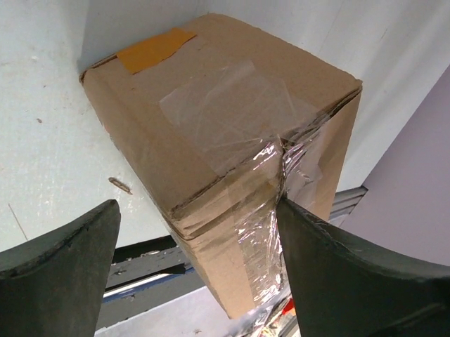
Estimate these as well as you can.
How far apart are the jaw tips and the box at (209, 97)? The fingertips are 5.2 centimeters from the box at (209, 97).
